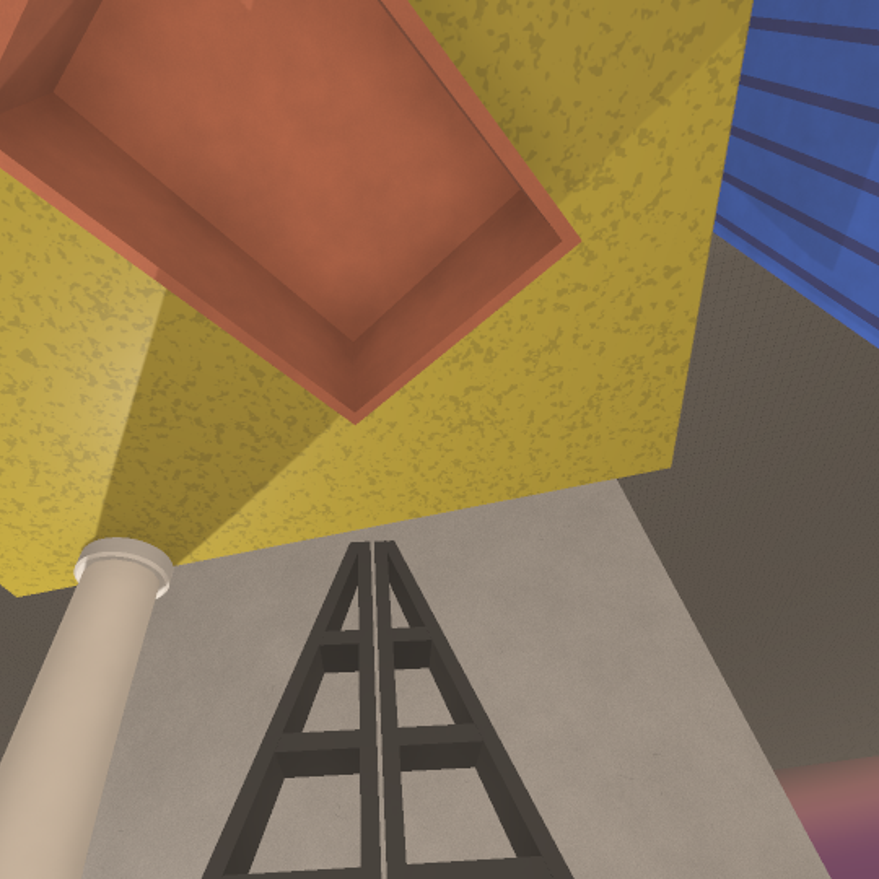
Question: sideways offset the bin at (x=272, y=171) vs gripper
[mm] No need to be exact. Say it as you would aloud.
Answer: fifty millimetres left

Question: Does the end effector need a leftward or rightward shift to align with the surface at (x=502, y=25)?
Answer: right

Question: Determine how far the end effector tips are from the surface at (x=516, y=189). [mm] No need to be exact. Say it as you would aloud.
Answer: two hundred eighty-eight millimetres

